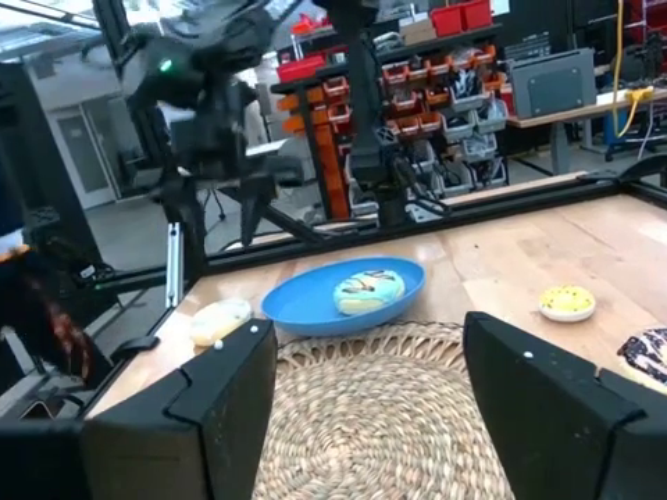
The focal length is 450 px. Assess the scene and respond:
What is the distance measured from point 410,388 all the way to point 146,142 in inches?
23.20

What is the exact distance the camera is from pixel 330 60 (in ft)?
7.944

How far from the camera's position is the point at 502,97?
2.294 m

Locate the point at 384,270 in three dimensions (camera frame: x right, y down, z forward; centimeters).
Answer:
(6.4, 2.6, 57.2)

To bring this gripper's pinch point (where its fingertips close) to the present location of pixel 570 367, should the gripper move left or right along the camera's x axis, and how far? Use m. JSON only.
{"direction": "right", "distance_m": 0.030}

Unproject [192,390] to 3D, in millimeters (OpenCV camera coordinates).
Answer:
(-21, 21, 65)

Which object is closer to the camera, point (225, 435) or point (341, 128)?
point (225, 435)

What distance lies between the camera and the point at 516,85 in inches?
85.65

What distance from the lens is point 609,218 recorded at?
0.626 meters

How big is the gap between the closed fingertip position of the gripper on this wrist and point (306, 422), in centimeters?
27.2

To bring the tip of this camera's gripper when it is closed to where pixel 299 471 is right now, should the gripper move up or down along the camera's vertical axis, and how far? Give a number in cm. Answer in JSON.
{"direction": "down", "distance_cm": 12.9}

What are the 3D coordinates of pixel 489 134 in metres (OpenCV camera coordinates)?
(0.781, -0.579, 2.255)

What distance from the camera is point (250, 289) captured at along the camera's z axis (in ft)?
2.209

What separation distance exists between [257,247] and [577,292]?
52.9 centimetres

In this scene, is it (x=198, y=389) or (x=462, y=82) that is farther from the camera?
(x=462, y=82)

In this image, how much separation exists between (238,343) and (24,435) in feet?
0.167

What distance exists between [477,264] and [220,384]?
0.551 metres

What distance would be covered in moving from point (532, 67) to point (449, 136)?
0.490 metres

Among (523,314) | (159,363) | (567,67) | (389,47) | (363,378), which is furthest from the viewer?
(389,47)

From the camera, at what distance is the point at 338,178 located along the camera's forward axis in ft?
8.445

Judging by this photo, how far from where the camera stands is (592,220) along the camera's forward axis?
24.93 inches

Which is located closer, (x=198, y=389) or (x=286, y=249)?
(x=198, y=389)

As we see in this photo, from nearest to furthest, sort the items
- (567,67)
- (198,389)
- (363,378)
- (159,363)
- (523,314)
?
(198,389) < (363,378) < (523,314) < (159,363) < (567,67)

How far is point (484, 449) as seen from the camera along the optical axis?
0.289 m

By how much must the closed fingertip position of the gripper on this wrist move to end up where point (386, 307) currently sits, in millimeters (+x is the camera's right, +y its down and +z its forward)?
(42, 36, 325)

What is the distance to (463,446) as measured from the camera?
294mm

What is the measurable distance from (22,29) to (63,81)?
0.520 metres
